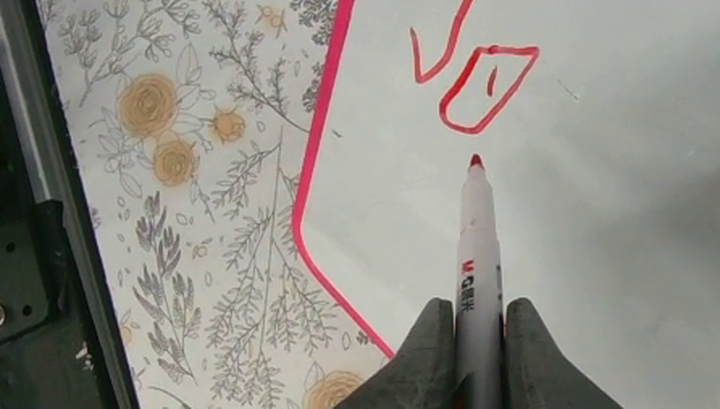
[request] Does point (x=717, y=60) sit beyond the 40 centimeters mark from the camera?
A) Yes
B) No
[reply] B
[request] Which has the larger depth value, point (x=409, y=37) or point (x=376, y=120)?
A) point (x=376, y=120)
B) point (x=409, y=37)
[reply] A
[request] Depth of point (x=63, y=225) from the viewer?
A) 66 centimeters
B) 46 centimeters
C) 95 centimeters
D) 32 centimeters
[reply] B
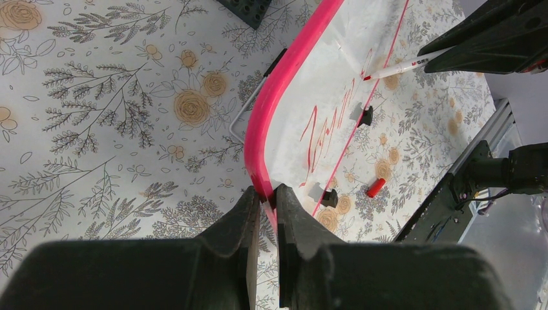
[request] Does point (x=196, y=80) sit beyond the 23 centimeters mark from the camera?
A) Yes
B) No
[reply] A
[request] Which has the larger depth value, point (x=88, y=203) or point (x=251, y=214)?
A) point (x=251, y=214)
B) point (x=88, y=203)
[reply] B
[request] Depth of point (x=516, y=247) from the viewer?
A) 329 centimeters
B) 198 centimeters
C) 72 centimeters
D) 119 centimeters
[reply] C
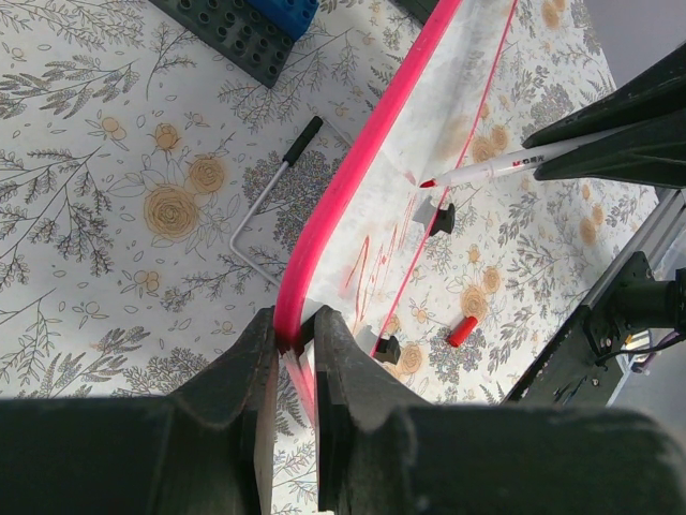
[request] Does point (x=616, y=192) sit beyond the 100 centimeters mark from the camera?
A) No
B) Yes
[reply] A
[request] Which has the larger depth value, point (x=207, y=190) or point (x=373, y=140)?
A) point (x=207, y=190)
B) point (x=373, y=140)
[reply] A
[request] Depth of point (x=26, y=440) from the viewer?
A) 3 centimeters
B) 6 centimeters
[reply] A
